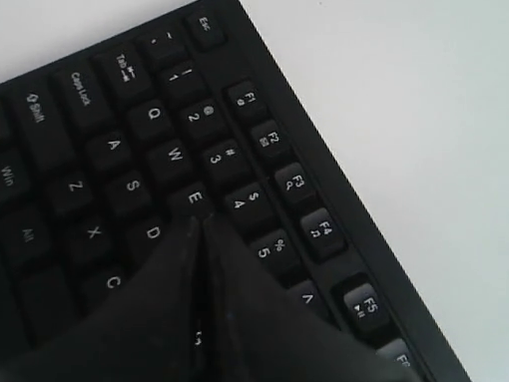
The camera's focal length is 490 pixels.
fingertips to the keyboard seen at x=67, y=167, forward component along the gripper's pointing direction only? Give it in centimeters. -> 7.3 cm
Looking at the image, how far left or right of the fingertips is the keyboard? Give it in centimeters. -> left 4.9 cm
